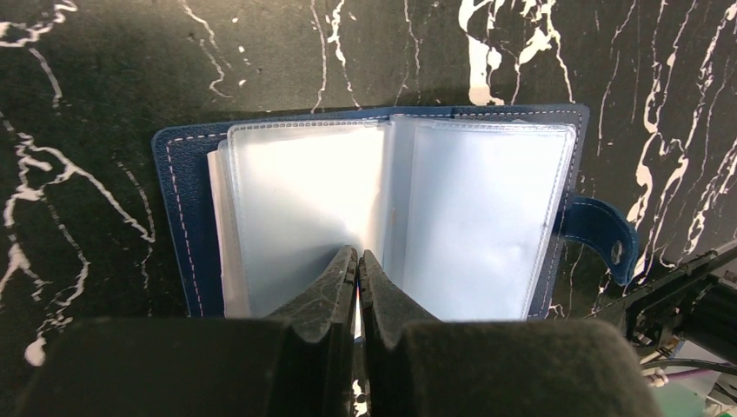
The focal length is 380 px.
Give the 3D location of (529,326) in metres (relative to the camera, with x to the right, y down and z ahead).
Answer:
(0.015, 0.010, 0.034)

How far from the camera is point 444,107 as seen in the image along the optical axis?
148mm

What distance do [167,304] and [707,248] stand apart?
43.9cm

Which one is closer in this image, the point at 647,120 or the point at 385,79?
the point at 385,79

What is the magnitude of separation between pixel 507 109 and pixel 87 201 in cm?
16.0

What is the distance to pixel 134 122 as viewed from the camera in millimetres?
103

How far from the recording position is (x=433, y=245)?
151 millimetres

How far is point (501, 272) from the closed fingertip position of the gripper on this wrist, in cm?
6.3

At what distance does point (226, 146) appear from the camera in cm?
11.4

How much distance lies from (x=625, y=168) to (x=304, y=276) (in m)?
0.208

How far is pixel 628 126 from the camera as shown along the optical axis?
21.3 cm

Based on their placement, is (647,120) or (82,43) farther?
(647,120)

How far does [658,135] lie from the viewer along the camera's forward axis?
0.231 m

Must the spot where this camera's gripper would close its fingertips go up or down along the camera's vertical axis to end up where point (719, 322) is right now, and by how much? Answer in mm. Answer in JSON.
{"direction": "down", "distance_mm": 78}

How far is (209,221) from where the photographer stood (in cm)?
12.2

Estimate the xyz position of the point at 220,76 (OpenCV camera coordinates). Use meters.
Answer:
(-0.041, -0.040, 0.108)

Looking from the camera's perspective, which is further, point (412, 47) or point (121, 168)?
point (412, 47)

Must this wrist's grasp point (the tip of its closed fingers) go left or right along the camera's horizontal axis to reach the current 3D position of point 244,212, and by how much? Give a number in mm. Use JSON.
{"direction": "left", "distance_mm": 36}

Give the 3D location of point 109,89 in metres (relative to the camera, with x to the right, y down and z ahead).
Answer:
(-0.066, -0.032, 0.097)

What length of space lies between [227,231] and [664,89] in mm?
252

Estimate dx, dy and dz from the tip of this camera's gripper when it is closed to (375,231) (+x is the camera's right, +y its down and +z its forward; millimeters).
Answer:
(8, -10, 0)

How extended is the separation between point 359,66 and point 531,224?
9.2cm

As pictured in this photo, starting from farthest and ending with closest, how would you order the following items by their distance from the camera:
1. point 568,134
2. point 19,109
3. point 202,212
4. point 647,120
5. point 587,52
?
point 647,120, point 587,52, point 568,134, point 202,212, point 19,109

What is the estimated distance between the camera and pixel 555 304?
0.815ft

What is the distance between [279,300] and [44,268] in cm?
7.1

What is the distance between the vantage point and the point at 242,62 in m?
0.110

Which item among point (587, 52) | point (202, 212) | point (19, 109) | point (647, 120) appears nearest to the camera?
point (19, 109)
